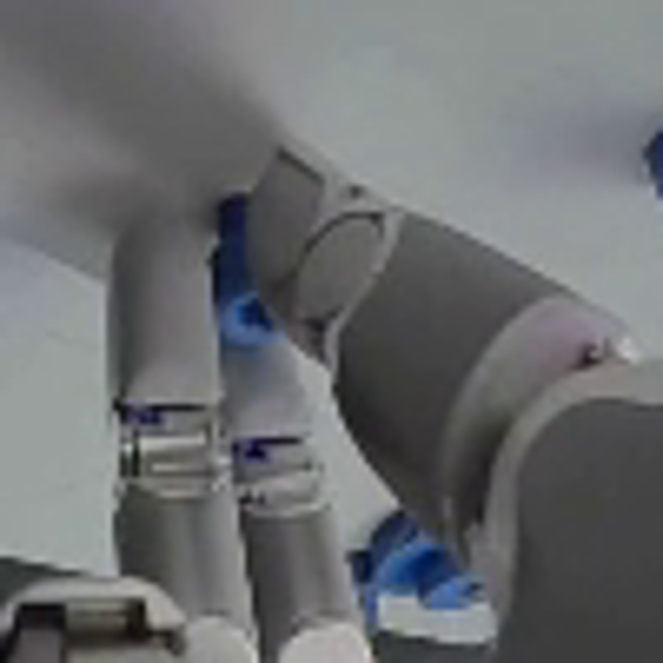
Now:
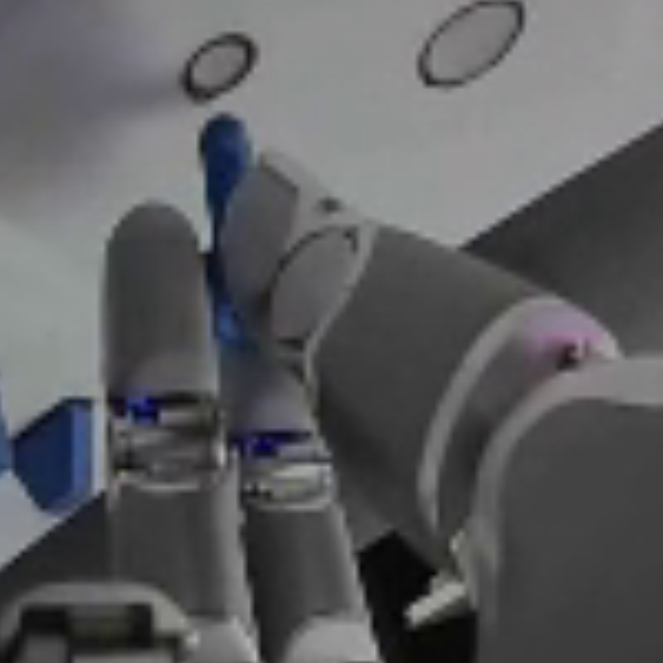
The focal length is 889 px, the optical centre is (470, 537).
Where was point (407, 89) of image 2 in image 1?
out of view
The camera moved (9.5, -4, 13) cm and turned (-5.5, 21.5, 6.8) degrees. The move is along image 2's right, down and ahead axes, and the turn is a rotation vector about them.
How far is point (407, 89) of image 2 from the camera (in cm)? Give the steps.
Match in image 1: out of view, so can't triangulate
Depth by eye ≈ 16.4 cm
